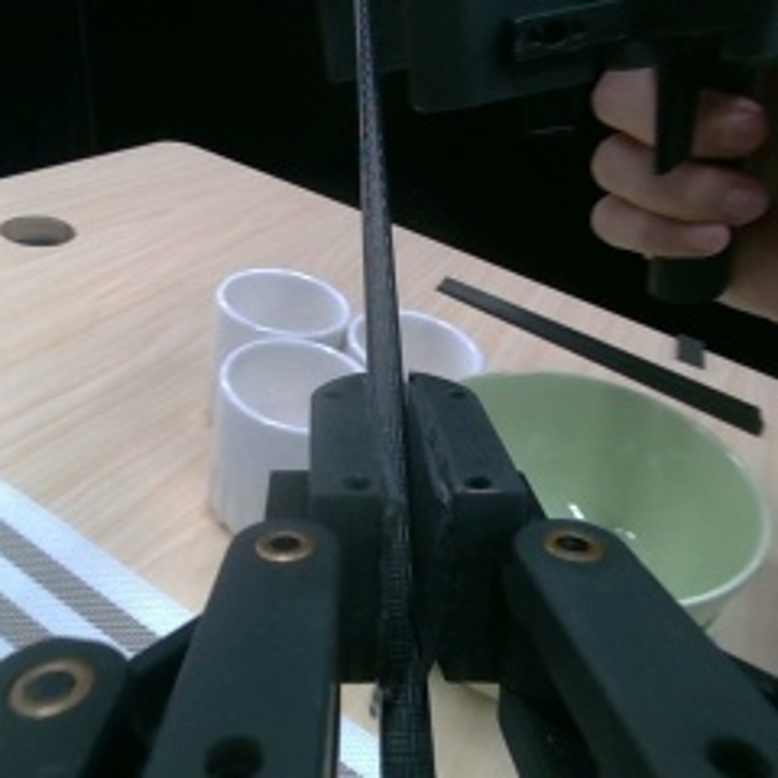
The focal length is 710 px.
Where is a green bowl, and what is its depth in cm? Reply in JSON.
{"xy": [624, 465], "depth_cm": 28.5}
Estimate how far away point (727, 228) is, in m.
0.223
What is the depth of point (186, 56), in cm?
133.4
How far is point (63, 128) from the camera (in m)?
1.486
